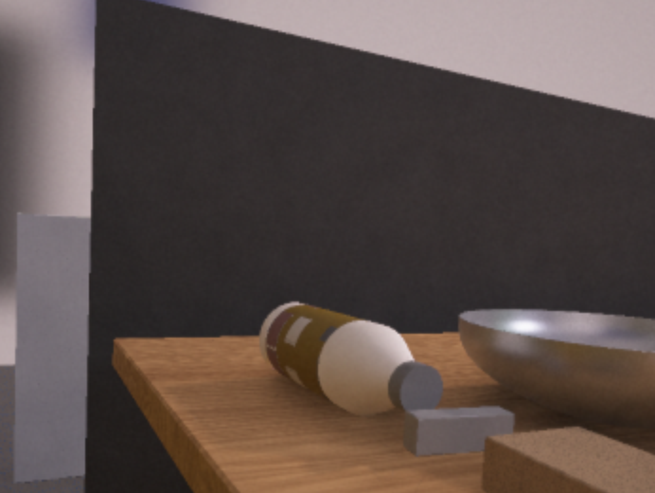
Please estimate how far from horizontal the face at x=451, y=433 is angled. 90 deg
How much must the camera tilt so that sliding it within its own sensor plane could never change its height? 90 deg
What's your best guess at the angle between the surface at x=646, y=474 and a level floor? 0 deg
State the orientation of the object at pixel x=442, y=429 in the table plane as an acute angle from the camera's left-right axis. 19 deg
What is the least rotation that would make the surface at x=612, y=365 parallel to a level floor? 82 deg
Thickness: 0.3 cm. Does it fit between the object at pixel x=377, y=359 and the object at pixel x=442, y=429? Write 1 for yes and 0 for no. 1
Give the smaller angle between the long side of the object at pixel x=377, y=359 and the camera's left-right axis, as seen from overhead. 63 deg
